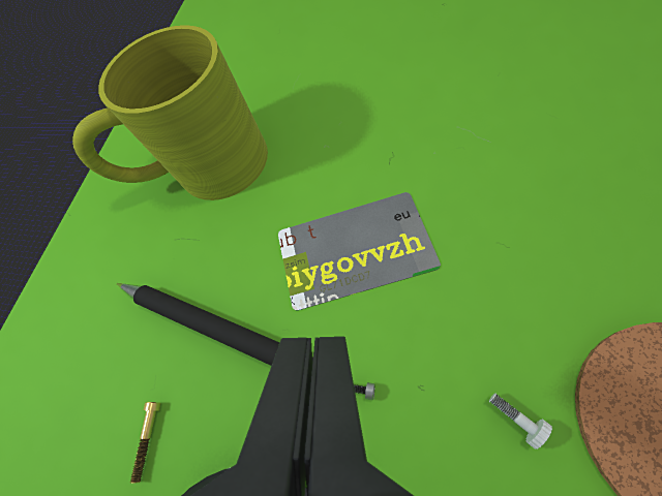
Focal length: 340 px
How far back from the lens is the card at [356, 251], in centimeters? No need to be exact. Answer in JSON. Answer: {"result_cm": 20}
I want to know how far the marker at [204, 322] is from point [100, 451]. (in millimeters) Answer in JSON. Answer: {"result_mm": 83}
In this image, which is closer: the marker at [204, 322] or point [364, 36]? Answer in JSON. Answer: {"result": "marker at [204, 322]"}
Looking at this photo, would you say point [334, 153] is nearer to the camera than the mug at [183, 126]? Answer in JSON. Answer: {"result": false}
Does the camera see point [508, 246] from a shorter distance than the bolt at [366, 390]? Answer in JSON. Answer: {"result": false}
